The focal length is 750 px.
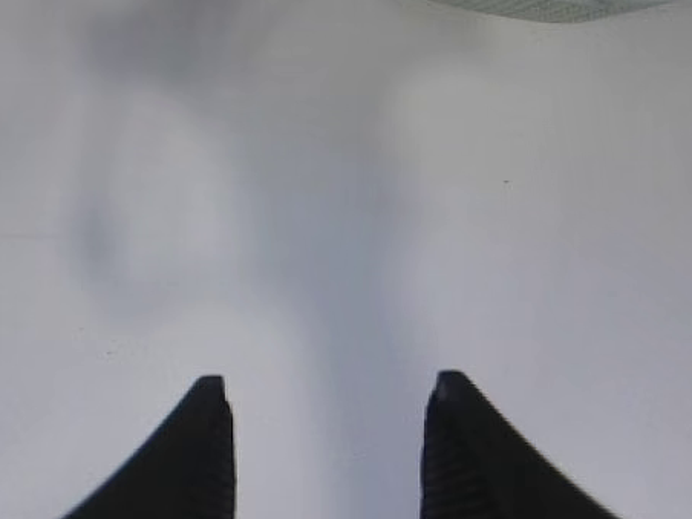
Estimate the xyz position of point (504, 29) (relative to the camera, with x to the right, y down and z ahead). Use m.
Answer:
(0.073, -0.105, 0.344)

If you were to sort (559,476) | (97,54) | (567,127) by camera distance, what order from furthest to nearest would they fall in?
(567,127) → (97,54) → (559,476)

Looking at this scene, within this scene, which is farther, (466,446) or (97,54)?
(97,54)

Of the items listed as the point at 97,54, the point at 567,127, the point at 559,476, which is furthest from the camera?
the point at 567,127

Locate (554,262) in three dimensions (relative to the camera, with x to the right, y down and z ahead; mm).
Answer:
(98, 1, 355)

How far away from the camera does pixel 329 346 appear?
342mm

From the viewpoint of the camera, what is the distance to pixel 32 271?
0.321 m

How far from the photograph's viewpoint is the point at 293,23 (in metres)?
0.330

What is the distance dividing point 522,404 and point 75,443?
203mm

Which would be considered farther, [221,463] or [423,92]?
[423,92]

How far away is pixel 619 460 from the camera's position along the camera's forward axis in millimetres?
366

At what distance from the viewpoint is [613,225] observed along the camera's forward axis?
0.358m

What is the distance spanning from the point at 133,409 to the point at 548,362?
0.627 ft

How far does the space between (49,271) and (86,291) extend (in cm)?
1.7

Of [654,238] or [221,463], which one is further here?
[654,238]

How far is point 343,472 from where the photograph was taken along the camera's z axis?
0.347m

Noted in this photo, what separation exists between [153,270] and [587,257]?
200 mm

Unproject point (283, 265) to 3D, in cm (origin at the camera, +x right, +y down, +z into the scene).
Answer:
(-2.8, 0.3, 33.7)

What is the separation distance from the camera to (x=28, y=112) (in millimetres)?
317

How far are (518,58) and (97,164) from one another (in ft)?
0.640

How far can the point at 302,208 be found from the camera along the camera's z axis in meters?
0.336

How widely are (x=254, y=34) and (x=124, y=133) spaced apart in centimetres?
7.2

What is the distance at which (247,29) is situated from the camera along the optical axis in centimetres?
32.7
